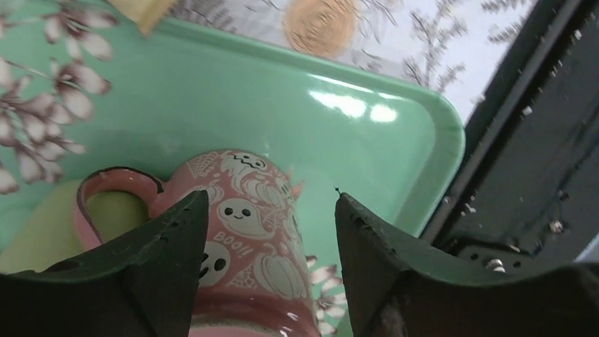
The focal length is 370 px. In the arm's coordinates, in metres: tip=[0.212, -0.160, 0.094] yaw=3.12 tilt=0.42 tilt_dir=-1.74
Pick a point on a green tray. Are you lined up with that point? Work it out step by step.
Green tray: at (339, 133)
Where the gripper would land: (263, 126)
Offset right in the picture ~ 0.047 m
Offset up in the picture ~ -0.007 m
Picture right, in the arm's axes = (cos(yaw), sin(yaw)) = (cos(3.12), sin(3.12)) = (-1.000, 0.022)
Picture up, in the arm's axes = (-sin(yaw), cos(yaw)) = (-0.022, -1.000)
Move = offset right * picture right + offset up * picture up = 0.047 * (-1.000, 0.022) + (-0.007) * (-0.022, -1.000) = (-0.047, 0.008) m
Goal = tip + move = (0.212, -0.160) + (-0.047, 0.008) = (0.165, -0.152) m
Length of the move = sqrt((-0.047)**2 + 0.008**2) = 0.048 m
Lined up (within 0.02 m)? 0.048 >= 0.02, so no
